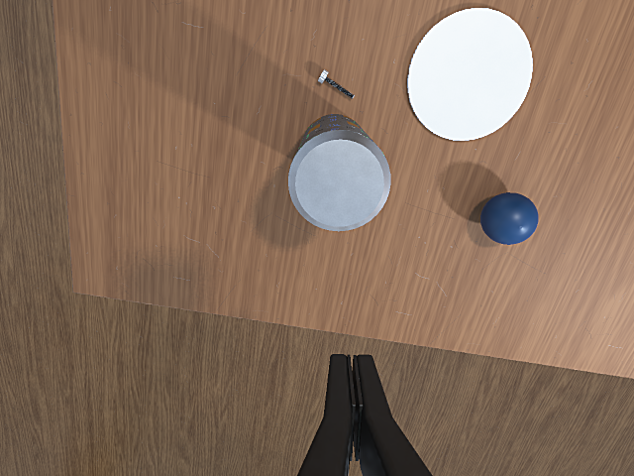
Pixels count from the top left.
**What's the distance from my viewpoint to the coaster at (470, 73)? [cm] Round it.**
29 centimetres

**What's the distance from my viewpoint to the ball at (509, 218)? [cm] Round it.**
30 centimetres

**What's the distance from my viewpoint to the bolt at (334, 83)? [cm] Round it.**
30 centimetres

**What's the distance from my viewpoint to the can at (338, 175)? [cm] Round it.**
19 centimetres

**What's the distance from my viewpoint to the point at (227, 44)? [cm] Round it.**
29 centimetres

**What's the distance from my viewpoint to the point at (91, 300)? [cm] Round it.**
144 centimetres

